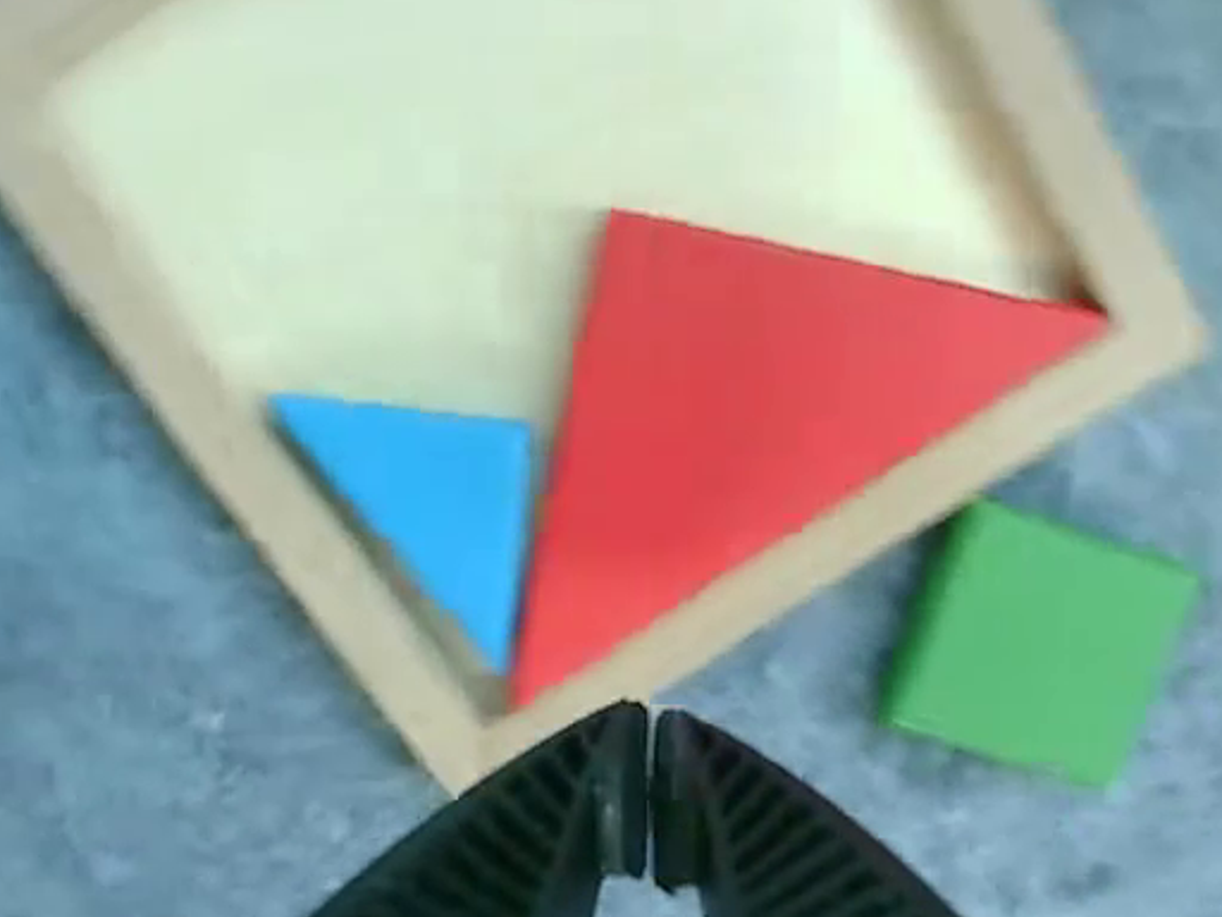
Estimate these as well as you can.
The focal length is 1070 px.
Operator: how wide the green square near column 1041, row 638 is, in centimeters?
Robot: 3.7 centimeters
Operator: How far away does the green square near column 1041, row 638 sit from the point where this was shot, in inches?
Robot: 6.0 inches
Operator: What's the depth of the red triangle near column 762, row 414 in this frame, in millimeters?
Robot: 143 millimeters
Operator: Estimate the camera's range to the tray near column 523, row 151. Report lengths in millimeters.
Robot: 142 millimeters
